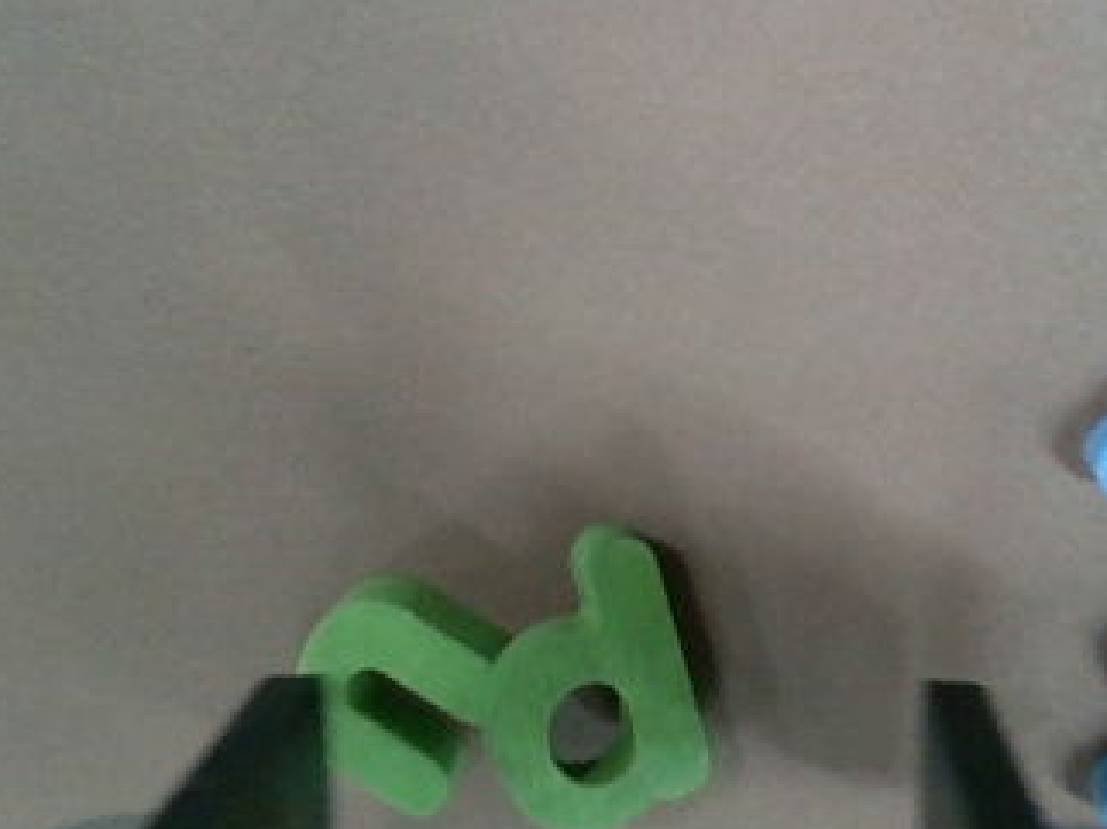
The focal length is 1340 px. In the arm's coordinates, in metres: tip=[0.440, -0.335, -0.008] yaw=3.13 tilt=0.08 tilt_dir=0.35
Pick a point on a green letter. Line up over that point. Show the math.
Green letter: at (613, 641)
Where the gripper would land: (621, 783)
Error right in the image ≈ 0.001 m
Error up in the image ≈ 0.022 m
Image right, in the arm's axes = (cos(yaw), sin(yaw)) = (cos(3.13), sin(3.13)) = (-1.000, 0.012)
Image up, in the arm's axes = (-sin(yaw), cos(yaw)) = (-0.012, -1.000)
Move = error right × image right + error up × image up = 0.001 × (-1.000, 0.012) + 0.022 × (-0.012, -1.000) = (-0.001, -0.022) m
Goal = tip + move = (0.440, -0.335) + (-0.001, -0.022) = (0.439, -0.357) m
Length of the move = √((-0.001)² + (-0.022)²) = 0.022 m
Lined up already (within 0.02 m)? 0.022 ≥ 0.02, so no
